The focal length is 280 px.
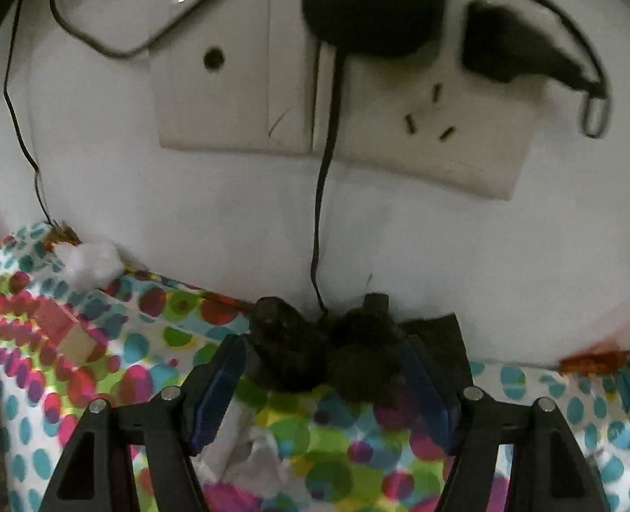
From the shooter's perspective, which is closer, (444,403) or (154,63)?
(444,403)

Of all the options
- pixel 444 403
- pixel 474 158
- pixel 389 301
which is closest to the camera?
pixel 444 403

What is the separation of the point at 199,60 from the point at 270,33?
0.126ft

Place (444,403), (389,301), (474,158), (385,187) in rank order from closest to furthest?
(444,403) < (474,158) < (385,187) < (389,301)

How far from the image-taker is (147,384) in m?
0.131

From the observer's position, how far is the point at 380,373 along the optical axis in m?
0.126

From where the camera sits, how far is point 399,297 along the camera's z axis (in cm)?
15.6

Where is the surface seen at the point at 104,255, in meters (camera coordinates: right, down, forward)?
(-0.176, -0.002, 0.179)

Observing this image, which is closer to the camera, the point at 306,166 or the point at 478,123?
the point at 478,123

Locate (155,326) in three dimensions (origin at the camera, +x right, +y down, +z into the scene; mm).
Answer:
(-111, 48, 163)

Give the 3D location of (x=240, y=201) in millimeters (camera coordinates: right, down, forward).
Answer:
(-41, -30, 145)

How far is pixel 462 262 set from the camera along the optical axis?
0.426 feet

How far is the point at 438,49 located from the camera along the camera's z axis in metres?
0.069

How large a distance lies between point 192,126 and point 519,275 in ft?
0.639

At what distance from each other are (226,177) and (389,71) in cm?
9.7

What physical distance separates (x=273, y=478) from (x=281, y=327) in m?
0.079

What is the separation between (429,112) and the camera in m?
0.087

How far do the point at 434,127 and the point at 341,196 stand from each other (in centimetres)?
5.4

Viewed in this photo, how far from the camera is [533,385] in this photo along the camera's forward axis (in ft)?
0.425

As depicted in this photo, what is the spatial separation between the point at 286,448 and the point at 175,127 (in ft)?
0.585

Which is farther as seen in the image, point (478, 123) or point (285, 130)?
point (285, 130)

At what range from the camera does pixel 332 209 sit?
0.133m

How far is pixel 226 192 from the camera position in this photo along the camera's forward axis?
14.3 centimetres
